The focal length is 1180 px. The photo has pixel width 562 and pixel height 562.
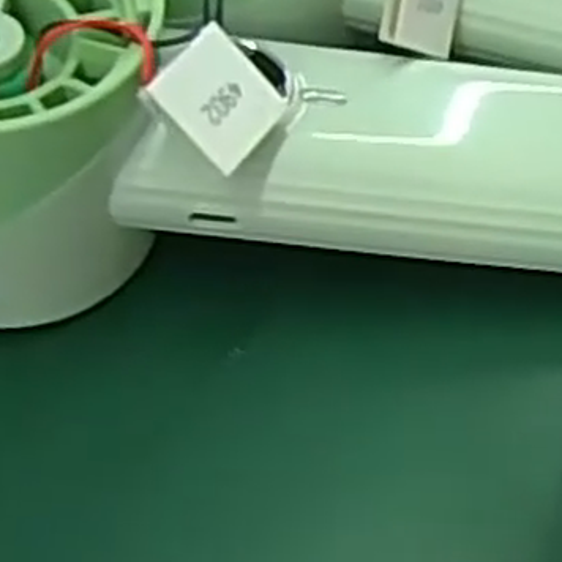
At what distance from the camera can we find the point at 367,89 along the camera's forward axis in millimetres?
229

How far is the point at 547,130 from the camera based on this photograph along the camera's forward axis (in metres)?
0.232

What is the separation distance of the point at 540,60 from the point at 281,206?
68 millimetres

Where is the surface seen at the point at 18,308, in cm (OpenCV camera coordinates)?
(-5.2, 0.5, 23.4)

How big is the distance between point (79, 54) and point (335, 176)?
0.168ft

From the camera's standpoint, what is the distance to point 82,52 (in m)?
0.215

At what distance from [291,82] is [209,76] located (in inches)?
0.90

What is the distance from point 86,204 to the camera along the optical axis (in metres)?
0.214

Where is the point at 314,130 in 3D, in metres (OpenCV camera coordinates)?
(0.006, -0.028, 0.221)

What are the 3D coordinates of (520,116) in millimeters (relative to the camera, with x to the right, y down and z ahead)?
(47, -32, 233)

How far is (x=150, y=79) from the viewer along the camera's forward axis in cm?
20.1

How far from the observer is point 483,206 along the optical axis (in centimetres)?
22.0

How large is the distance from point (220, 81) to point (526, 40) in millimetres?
74

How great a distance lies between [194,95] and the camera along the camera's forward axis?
0.668ft

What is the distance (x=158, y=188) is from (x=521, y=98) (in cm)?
7.5

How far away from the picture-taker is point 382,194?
0.717ft

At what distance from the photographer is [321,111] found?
0.731 ft
